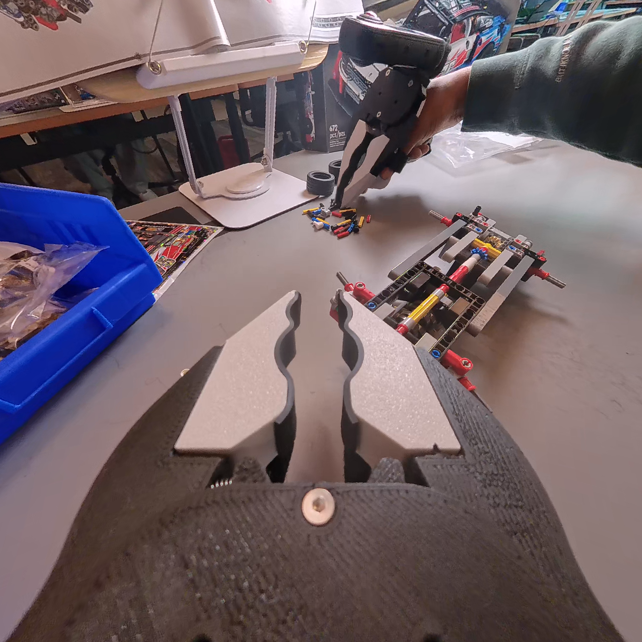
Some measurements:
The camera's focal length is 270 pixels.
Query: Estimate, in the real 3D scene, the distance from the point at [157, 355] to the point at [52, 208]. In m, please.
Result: 0.161 m
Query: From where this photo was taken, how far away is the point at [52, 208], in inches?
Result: 9.5 in
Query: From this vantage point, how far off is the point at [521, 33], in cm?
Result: 241.3 cm
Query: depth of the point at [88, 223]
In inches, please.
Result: 9.3 in
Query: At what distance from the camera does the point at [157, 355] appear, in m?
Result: 0.235 m
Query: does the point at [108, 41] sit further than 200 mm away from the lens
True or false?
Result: True
